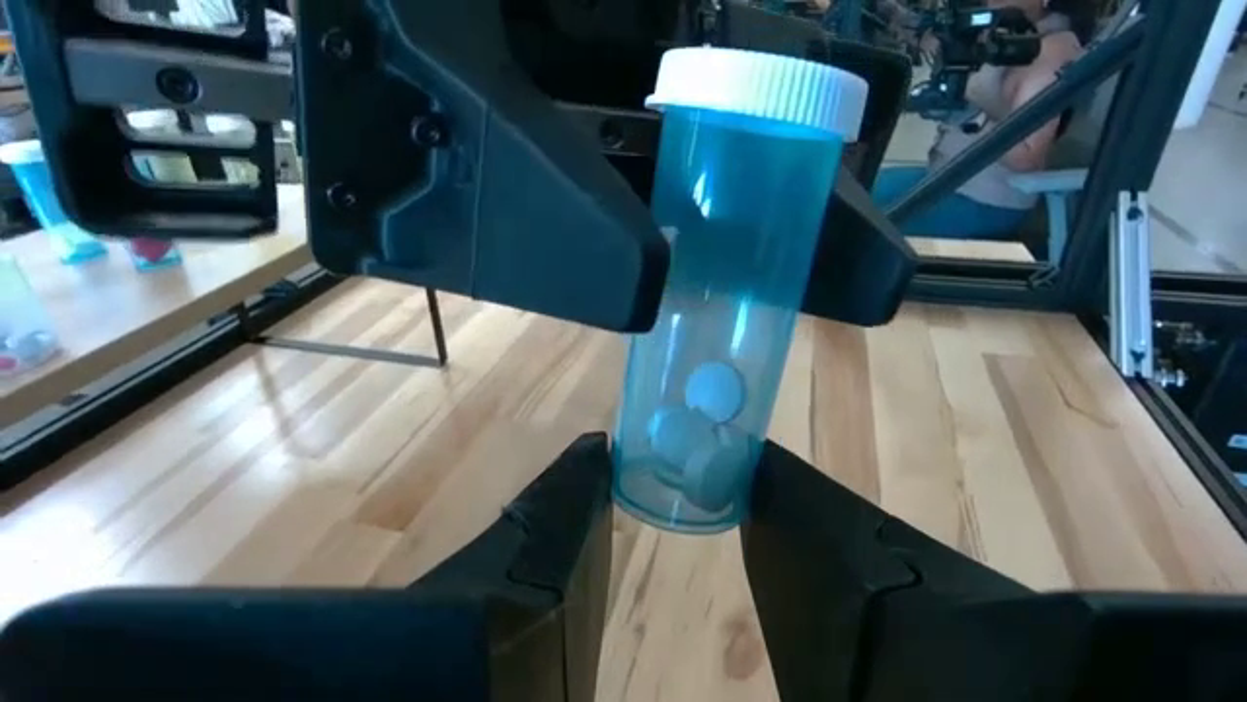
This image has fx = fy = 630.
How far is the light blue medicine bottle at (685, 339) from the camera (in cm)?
8.5
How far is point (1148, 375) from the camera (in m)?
0.468
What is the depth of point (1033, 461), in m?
0.394
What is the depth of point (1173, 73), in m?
0.458
